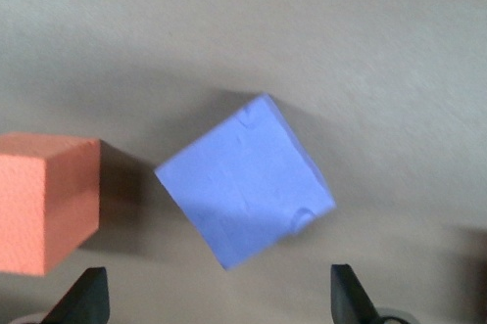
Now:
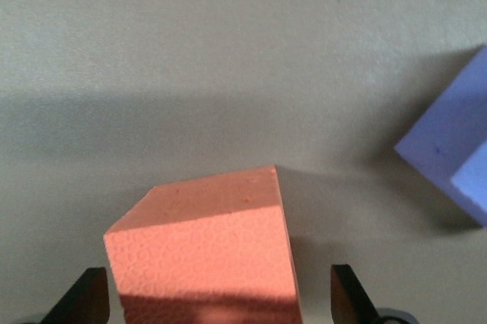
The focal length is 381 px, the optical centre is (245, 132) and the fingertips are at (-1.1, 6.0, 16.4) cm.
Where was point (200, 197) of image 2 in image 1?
[20, 143]
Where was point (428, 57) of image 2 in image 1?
[218, 91]
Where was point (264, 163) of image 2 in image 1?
[92, 136]
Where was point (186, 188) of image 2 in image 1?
[25, 137]
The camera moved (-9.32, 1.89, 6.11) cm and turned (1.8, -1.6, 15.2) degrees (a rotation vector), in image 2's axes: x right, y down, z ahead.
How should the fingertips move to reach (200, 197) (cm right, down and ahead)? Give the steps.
In image 1: (20, 143)
Lens distortion: small
With the camera's turn undone = (20, 143) rotated by (-1.8, 1.6, -15.2) degrees = (45, 211)
Disparity in x = 45 - 200 = -155 px
Pixels from centre = 45 - 245 = -200 px
Depth = (focal length * move right - pixels from centre * move ahead) / disparity = (381 * (-9.32) - (-200) * 6.11) / (-155) = (-3550.92 - (-1222)) / (-155) = -2328.92 / (-155) = 15.0 cm
Right of the camera = (x - centre x) * depth / focal length = (200 - 245) * 15.0 / 381 = -1.8 cm
Down from the camera = (y - centre y) * depth / focal length = (197 - 132) * 15.0 / 381 = 2.6 cm
From the fingertips = (right, down, depth) - fingertips = (-1.8, 2.6, 15.0) - (-1.1, 6.0, 16.4) = (-0.7, -3.4, -1.4) cm
Would the fingertips close on that exact spot? no
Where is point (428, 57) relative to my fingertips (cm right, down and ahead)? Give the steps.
In image 1: (218, 91)
Lens distortion: small
With the camera's turn undone = (218, 91) rotated by (-1.8, 1.6, -15.2) degrees = (220, 110)
Disparity in x = 220 - 428 = -208 px
Pixels from centre = 220 - 245 = -25 px
Depth = (focal length * move right - pixels from centre * move ahead) / disparity = (381 * (-9.32) - (-25) * 6.11) / (-208) = (-3550.92 - (-152.75)) / (-208) = -3398.17 / (-208) = 16.3 cm
Right of the camera = (x - centre x) * depth / focal length = (428 - 245) * 16.3 / 381 = 7.8 cm
Down from the camera = (y - centre y) * depth / focal length = (57 - 132) * 16.3 / 381 = -3.2 cm
From the fingertips = (right, down, depth) - fingertips = (7.8, -3.2, 16.3) - (-1.1, 6.0, 16.4) = (8.9, -9.2, -0.1) cm
Would the fingertips close on that exact spot? no
